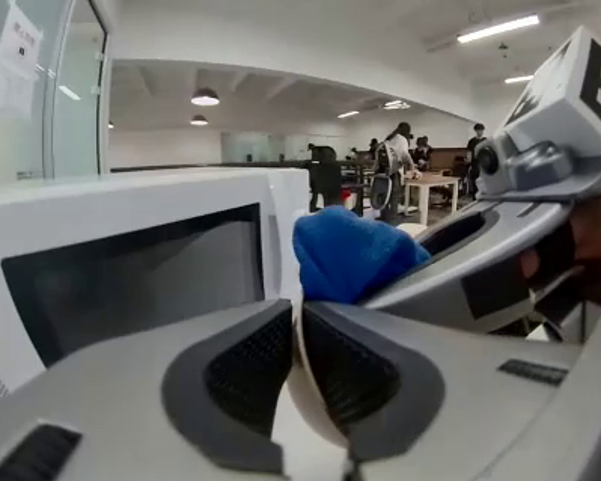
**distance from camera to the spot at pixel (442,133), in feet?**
15ft

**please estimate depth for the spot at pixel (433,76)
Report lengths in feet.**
11ft

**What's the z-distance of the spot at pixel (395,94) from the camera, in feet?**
10ft

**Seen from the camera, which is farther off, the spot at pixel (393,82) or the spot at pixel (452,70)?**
the spot at pixel (452,70)

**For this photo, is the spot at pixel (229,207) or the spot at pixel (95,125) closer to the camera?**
the spot at pixel (229,207)

